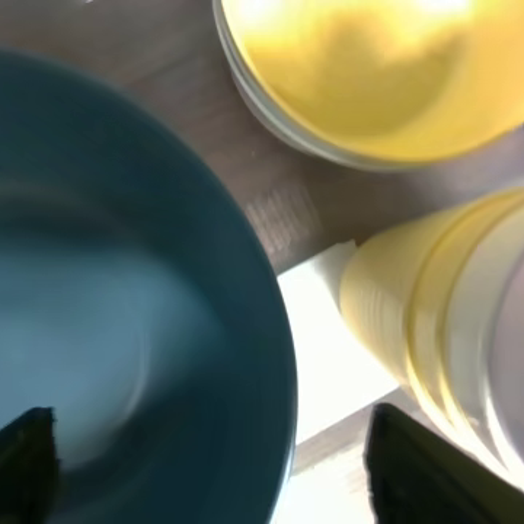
Guess how far the yellow bowl at (406, 79) is from the lens. [inches] -> 7.9
State the up/down offset of the yellow bowl at (406, 79) from the gripper's pointing line in the end effector's frame. [inches] -> up by 2.1
Does the end effector need a leftward or rightward shift to align with the yellow bowl at (406, 79)? -> right
